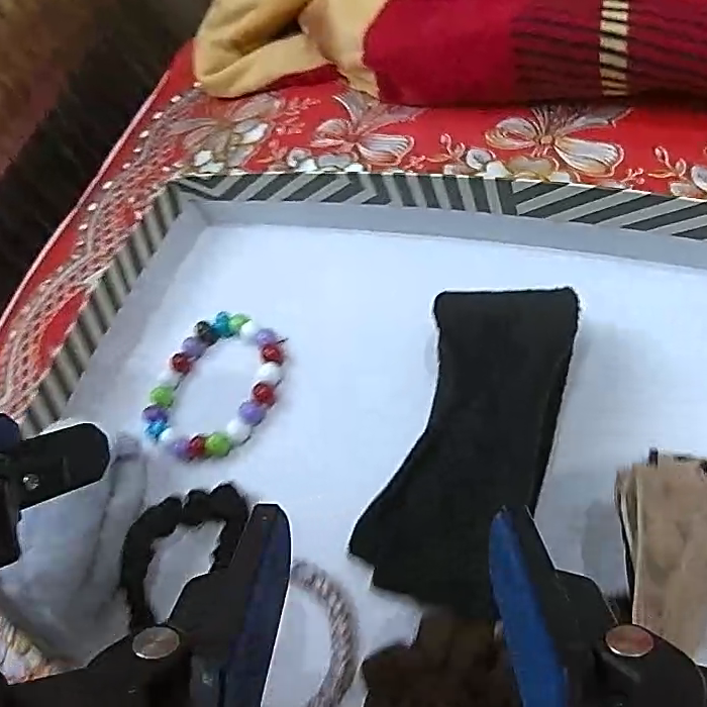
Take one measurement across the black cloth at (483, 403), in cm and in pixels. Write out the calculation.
True span ≈ 10.4 cm
Opposite edges: (416, 598), (523, 291)
Apparent span = √((523 - 416)² + (598 - 291)²) = 325 px
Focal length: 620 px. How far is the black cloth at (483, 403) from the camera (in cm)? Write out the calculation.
Distance = focal length × true span / apparent span = 620 × 10.4 / 325 = 19.8 cm
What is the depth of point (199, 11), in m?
0.60
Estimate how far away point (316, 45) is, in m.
0.36
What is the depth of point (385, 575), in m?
0.18
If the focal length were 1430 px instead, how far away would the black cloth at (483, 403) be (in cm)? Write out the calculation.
Distance = focal length × true span / apparent span = 1430 × 10.4 / 325 = 45.8 cm
